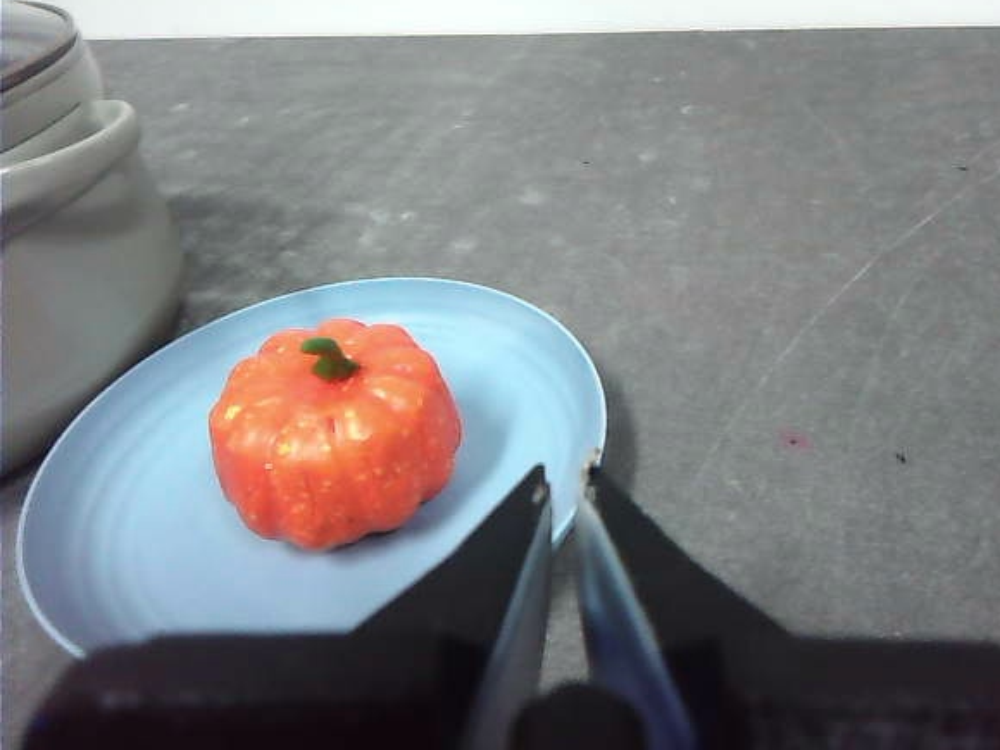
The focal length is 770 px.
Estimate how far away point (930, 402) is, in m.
0.30
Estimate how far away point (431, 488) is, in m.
0.26
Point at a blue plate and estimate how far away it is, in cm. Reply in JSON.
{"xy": [135, 550], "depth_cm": 26.6}
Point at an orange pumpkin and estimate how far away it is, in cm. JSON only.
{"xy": [335, 426], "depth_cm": 23.6}
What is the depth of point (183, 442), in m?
0.31
